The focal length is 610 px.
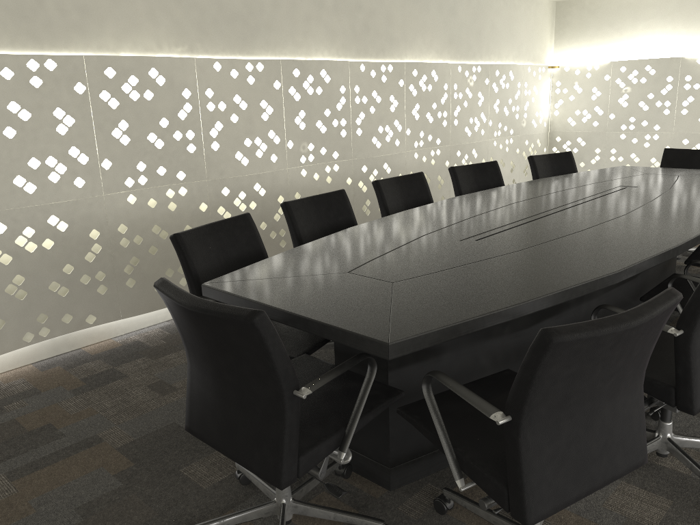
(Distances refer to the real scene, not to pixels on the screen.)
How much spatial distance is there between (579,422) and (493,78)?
4601 millimetres

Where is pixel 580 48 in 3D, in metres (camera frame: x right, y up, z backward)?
(2.29, 2.13, -6.02)

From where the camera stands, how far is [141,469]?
6.68ft

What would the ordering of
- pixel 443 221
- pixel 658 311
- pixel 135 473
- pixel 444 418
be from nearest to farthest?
1. pixel 658 311
2. pixel 444 418
3. pixel 135 473
4. pixel 443 221

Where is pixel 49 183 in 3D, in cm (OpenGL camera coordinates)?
(-137, 36, -277)

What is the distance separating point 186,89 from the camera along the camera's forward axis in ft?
10.8

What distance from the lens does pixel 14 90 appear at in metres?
2.63

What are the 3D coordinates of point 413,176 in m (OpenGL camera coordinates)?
(0.35, 0.48, -3.38)

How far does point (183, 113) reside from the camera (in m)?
3.29

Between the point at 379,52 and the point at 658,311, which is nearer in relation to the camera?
the point at 658,311

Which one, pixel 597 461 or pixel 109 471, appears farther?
pixel 109 471

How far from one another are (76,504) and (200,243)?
912 millimetres

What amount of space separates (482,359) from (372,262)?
1.56ft

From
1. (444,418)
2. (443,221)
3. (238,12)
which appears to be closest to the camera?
(444,418)

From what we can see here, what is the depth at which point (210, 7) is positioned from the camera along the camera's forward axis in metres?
3.31

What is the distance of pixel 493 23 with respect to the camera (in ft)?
17.5

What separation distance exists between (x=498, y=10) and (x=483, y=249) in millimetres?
4032

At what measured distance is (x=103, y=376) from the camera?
2745 millimetres

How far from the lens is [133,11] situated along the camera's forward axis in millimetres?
3005

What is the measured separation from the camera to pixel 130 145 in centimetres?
304

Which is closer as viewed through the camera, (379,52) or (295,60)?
(295,60)

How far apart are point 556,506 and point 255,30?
3.10m

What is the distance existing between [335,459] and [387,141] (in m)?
3.37
